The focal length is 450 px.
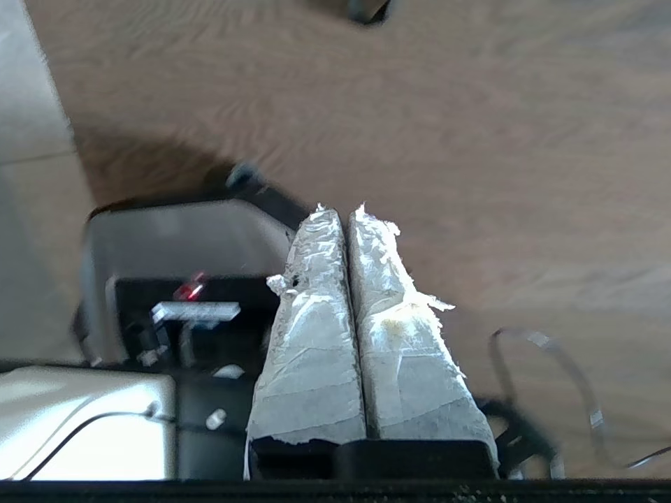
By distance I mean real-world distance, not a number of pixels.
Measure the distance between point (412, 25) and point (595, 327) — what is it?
54.3 cm

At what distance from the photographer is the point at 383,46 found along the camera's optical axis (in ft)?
2.088

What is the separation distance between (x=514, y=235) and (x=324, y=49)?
40.0 centimetres

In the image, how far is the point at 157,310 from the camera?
650mm

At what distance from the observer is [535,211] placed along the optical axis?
68.1 cm

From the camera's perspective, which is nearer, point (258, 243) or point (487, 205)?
point (258, 243)

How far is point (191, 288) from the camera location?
0.606 m

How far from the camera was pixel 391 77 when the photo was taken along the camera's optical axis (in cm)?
65.2

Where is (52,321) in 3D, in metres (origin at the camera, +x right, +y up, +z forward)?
(-0.744, -0.183, 1.117)

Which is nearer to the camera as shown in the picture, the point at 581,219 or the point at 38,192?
the point at 581,219

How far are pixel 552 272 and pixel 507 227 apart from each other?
0.334 feet

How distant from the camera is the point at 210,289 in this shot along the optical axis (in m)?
0.598

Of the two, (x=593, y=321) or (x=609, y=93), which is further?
(x=593, y=321)

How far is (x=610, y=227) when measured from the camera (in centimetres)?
66.4

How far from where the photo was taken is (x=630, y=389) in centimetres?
76.1

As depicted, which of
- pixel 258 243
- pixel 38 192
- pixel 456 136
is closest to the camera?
pixel 258 243

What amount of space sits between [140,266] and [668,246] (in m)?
0.741

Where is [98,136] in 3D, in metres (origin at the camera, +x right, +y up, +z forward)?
(-0.458, 0.222, 0.829)

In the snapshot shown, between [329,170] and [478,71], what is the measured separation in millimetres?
260

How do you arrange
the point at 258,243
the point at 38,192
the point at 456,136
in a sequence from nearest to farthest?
the point at 258,243 → the point at 456,136 → the point at 38,192

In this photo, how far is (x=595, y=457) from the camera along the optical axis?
2.735ft

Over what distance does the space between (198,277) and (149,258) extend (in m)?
0.074

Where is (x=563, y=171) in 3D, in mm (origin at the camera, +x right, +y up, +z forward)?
(319, 113, 648)
